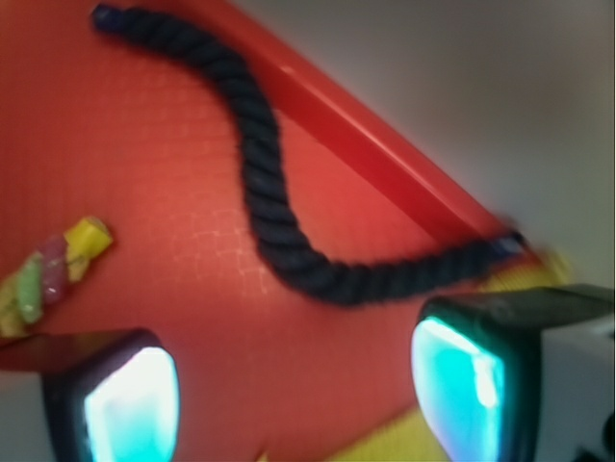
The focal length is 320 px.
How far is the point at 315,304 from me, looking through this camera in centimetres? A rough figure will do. 13 centimetres
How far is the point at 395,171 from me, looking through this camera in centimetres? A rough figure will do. 13 centimetres
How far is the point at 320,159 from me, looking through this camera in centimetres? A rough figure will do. 13 centimetres
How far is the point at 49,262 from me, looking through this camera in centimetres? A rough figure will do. 10 centimetres
